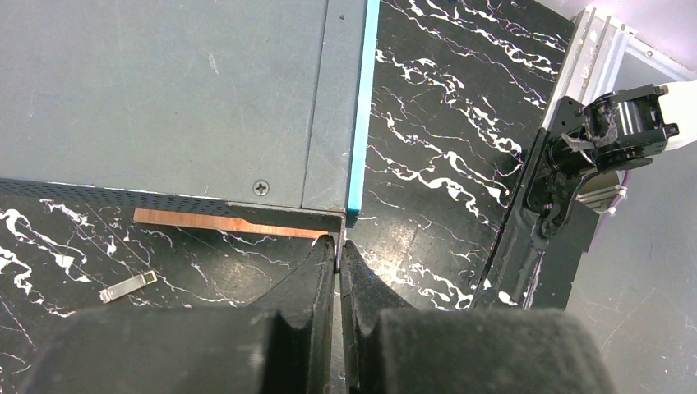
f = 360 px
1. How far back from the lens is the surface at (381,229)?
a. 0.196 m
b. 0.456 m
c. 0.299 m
b
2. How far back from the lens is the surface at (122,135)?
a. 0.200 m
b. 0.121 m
b
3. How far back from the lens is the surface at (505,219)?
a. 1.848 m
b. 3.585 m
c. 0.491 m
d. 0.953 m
c
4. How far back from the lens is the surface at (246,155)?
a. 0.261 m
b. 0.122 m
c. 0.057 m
b
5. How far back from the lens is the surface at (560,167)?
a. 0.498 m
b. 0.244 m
a
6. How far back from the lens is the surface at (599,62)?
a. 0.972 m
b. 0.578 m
b
